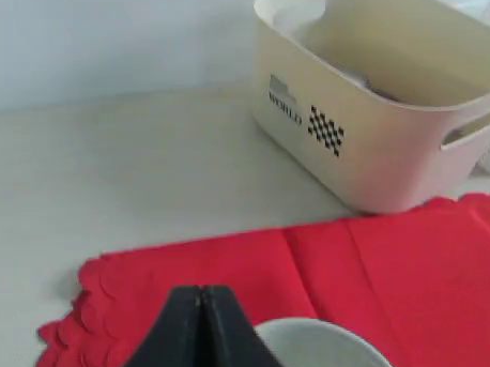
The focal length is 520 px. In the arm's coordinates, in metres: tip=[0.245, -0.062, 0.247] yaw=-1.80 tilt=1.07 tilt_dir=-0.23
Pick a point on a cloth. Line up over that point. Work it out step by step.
Cloth: at (458, 305)
Spot straight below the gripper: below the picture
Gap right in the picture ≈ 0.217 m
Gap up in the picture ≈ 0.158 m
Picture right, in the arm's axes = (cos(yaw), sin(yaw)) = (cos(-1.80), sin(-1.80)) = (-0.227, -0.974)
Picture up, in the arm's axes = (-sin(yaw), cos(yaw)) = (0.974, -0.227)
Move = gap right · picture right + gap up · picture up = 0.217 · (-0.227, -0.974) + 0.158 · (0.974, -0.227) = (0.105, -0.247) m
Target = tip + move = (0.245, -0.062) + (0.105, -0.247) = (0.350, -0.309) m
Distance to move = √(0.105² + (-0.247)²) = 0.268 m
Lined up before the move (within 0.02 m)? 0.268 ≥ 0.02, so no
